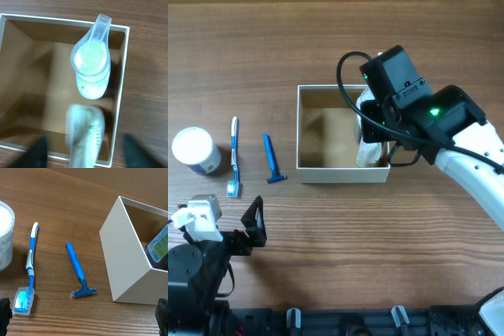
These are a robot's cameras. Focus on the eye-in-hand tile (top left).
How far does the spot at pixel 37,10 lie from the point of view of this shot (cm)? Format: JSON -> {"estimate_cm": 32.4}
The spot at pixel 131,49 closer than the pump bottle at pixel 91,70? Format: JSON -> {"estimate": false}
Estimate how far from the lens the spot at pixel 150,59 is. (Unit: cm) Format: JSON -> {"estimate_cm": 28.9}
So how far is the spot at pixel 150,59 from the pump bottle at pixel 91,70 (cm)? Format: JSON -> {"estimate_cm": 19.5}
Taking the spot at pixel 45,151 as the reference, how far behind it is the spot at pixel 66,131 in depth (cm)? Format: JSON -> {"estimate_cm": 22.4}
